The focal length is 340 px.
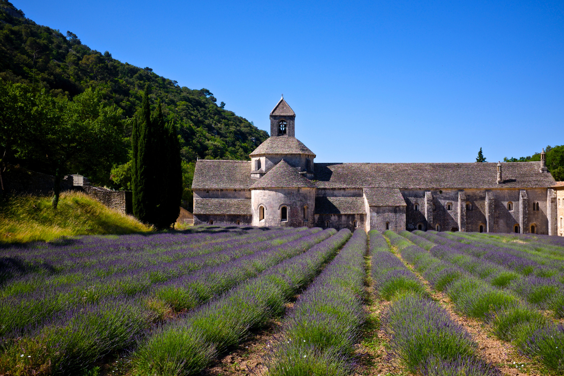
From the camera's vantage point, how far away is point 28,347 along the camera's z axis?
11.6ft

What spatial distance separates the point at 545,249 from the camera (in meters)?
16.1

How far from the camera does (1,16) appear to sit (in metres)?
63.3

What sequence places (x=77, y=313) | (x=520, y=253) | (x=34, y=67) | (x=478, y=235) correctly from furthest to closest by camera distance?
(x=34, y=67) > (x=478, y=235) > (x=520, y=253) > (x=77, y=313)

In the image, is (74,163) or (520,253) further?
(74,163)

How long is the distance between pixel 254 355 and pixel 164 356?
148cm

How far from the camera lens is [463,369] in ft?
11.4

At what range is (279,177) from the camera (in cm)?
3169

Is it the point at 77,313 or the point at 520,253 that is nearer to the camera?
the point at 77,313

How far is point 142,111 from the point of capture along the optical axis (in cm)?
2188

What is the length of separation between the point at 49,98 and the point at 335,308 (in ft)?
94.9

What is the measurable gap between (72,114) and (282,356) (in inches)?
1140

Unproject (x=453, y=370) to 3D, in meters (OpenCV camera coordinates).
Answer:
(1.74, 1.86, 3.44)

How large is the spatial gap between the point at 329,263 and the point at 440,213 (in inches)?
1066

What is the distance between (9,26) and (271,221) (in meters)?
59.6

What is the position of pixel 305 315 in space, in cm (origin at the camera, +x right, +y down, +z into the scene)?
(37, 202, 536)

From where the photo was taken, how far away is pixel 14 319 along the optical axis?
13.9ft

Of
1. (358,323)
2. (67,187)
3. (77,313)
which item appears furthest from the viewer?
(67,187)

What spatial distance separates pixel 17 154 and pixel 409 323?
20.1 m

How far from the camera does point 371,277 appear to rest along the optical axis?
10367 millimetres

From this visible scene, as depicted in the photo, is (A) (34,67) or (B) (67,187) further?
(A) (34,67)

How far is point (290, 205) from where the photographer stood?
102 feet

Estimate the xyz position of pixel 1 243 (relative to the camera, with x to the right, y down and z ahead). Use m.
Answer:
(-8.59, 1.71, 10.38)
